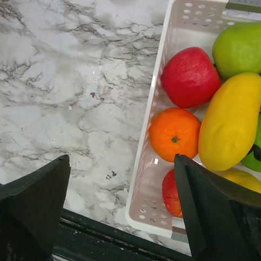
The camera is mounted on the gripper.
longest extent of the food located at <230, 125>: 0.111 m.
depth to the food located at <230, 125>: 0.229 m.
